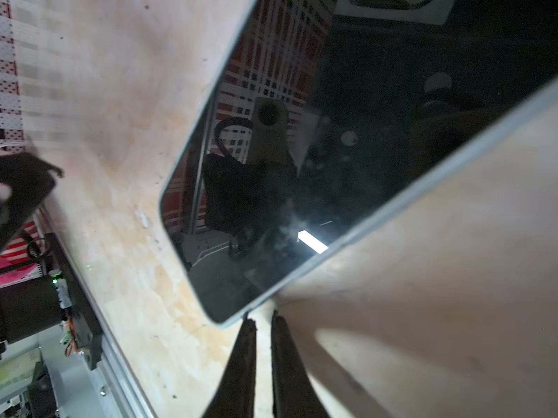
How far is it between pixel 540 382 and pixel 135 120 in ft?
0.651

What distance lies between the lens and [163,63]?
0.390ft

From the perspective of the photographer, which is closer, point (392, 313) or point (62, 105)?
point (392, 313)

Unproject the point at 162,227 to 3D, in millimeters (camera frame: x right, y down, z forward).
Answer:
(-76, 11, 147)

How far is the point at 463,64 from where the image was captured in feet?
0.177

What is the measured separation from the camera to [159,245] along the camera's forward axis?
152 mm

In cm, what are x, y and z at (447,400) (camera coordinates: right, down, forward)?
(4.7, 5.1, 7.0)

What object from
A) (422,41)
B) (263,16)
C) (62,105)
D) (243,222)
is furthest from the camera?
(62,105)

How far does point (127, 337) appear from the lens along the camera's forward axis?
0.213 m

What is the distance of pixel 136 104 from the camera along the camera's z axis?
142 millimetres

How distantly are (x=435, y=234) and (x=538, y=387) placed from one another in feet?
0.124

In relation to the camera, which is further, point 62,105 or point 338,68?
point 62,105

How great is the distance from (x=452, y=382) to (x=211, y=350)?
0.115 meters

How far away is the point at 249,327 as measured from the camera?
8.6 cm

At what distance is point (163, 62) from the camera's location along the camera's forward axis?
119 millimetres

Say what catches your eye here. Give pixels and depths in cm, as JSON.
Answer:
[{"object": "phone", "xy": [358, 145], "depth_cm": 6.8}]

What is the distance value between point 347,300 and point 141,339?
7.67 inches

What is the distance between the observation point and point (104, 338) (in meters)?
0.254
